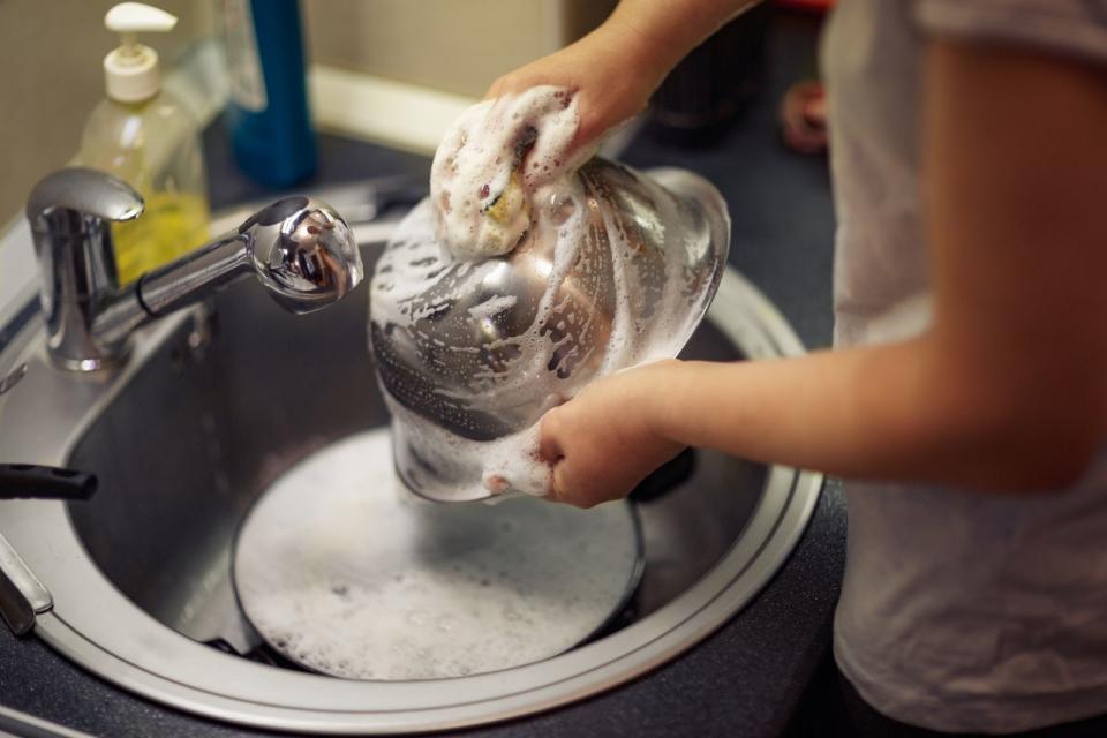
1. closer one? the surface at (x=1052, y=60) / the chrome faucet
The surface at (x=1052, y=60).
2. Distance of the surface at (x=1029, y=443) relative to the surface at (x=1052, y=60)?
166 mm.
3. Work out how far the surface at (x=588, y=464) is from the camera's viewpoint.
997 mm.
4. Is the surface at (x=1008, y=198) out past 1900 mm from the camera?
No.
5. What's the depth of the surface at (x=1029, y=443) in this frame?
828 mm.
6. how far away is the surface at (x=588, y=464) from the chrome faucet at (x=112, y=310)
360 mm.
